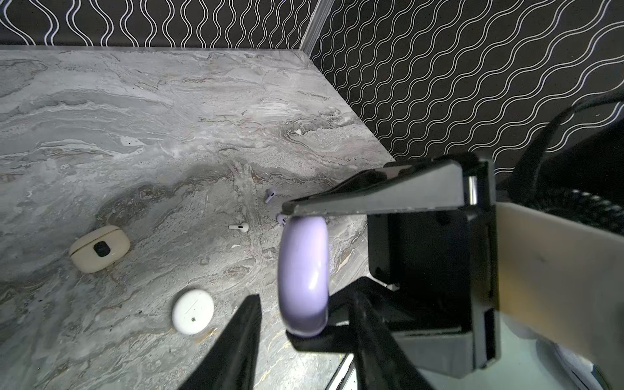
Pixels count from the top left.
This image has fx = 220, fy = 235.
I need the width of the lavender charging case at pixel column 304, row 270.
2.1 cm.
